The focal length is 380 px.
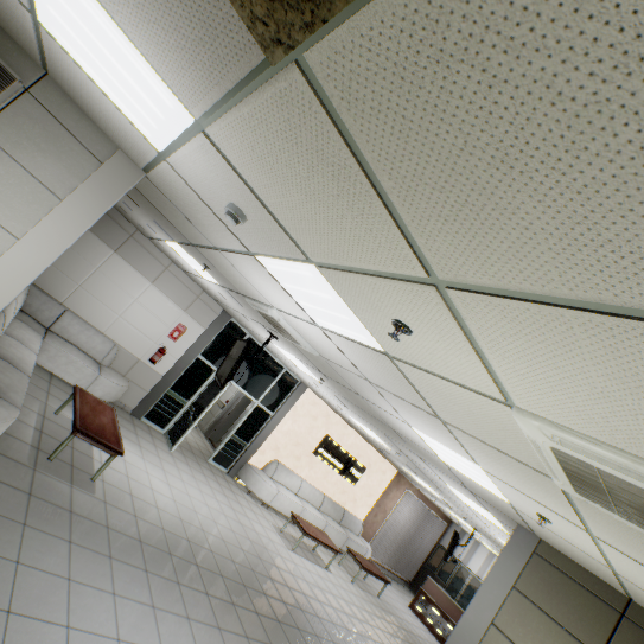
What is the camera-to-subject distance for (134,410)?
28.8ft

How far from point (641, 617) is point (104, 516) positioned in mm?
6097

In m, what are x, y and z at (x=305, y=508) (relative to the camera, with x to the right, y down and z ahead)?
(-0.52, 5.42, 11.16)

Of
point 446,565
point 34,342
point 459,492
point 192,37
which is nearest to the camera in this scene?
point 192,37

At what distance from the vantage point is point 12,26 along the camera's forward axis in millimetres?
2575

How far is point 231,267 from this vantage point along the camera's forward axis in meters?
4.33

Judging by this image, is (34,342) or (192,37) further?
(34,342)

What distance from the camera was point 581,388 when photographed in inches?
61.0

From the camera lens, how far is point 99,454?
5918 millimetres

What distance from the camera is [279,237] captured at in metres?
2.45

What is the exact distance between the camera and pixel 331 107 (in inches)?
46.9

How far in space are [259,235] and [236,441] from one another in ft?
29.6

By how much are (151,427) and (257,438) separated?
2.99 meters

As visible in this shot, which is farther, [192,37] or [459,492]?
[459,492]

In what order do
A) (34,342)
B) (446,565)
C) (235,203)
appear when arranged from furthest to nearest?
(446,565)
(34,342)
(235,203)

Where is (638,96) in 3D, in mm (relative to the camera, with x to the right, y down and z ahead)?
(541, -387, 677)

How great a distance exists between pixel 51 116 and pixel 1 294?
5.16ft

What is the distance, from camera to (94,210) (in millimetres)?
3343

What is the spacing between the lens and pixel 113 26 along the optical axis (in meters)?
1.64

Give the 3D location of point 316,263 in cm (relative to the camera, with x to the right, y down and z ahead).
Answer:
(-4, -37, 243)

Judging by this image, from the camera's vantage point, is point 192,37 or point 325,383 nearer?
point 192,37

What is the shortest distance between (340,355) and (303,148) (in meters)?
2.94

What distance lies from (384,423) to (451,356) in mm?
4493
